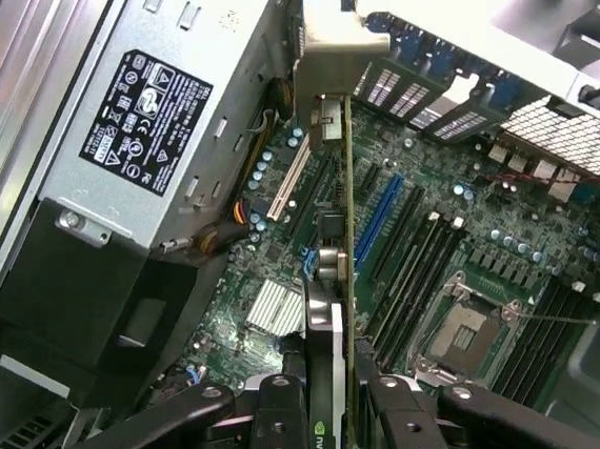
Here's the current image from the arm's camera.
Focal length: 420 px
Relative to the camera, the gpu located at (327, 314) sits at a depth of 133 millimeters.
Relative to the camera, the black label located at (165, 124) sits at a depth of 217 millimeters.
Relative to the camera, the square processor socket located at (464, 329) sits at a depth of 362 millimeters.
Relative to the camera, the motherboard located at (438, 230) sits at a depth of 354 millimeters.
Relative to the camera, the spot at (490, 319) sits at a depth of 360 millimeters.
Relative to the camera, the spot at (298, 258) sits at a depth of 363 millimeters.
